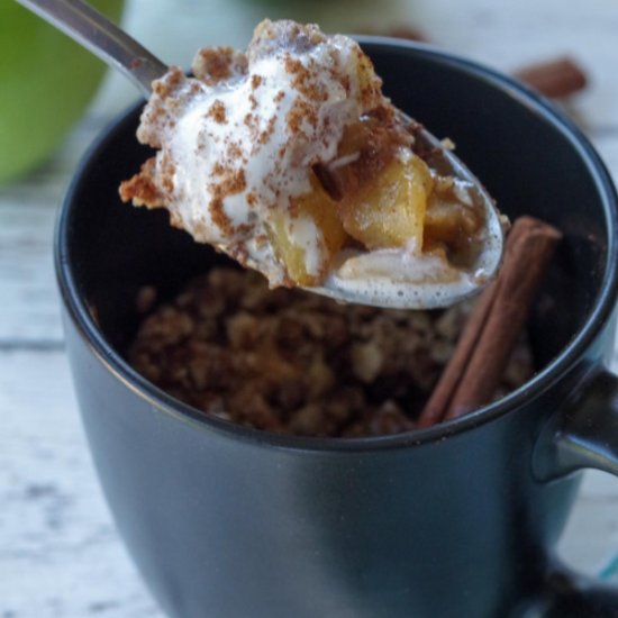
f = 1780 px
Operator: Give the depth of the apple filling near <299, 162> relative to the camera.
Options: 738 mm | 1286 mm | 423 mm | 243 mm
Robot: 243 mm
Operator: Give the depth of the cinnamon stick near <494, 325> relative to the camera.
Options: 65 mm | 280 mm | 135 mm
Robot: 280 mm
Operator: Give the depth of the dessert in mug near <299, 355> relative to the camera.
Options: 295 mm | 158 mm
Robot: 295 mm
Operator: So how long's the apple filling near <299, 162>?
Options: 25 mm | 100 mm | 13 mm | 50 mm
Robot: 50 mm
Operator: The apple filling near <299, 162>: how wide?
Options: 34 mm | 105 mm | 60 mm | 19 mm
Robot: 34 mm
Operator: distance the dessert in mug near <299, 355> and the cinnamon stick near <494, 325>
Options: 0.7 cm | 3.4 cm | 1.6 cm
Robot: 3.4 cm
